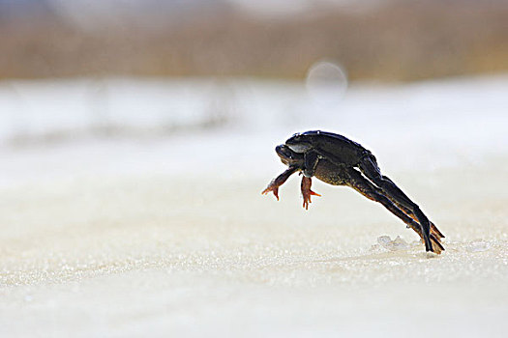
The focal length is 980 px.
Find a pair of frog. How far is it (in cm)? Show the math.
Pixel: (349, 173)
Edge pixels: (285, 142), (442, 235)
Span in pixels = √((442 - 285)² + (235 - 142)²) = 182 px
Real span ≈ 14.0 cm
Depth = focal length × real span / span in pixels = 980 × 14.0 / 182 = 75.4 cm
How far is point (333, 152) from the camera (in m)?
0.749
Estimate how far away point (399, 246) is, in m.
0.781
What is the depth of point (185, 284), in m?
0.685
